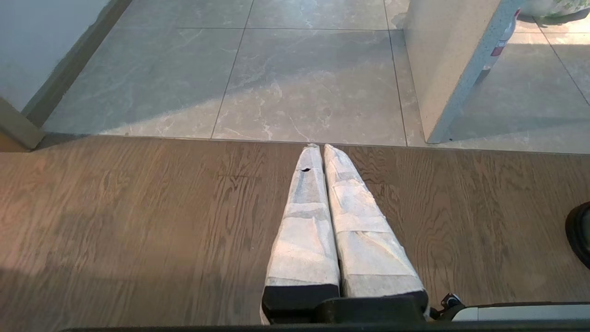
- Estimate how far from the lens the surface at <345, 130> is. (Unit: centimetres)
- 95.8 cm
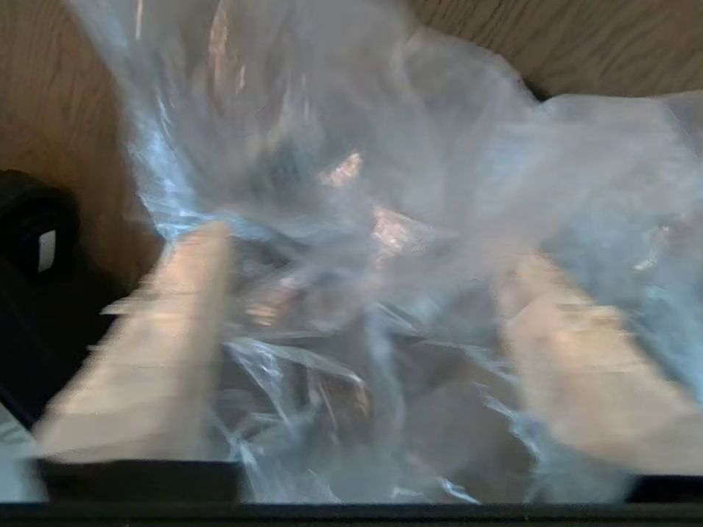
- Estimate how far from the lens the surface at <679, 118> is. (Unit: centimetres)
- 36.1 cm
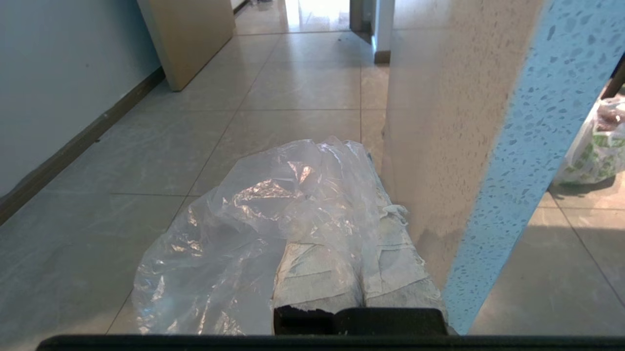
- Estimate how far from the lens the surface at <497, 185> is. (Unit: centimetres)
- 19.2 cm
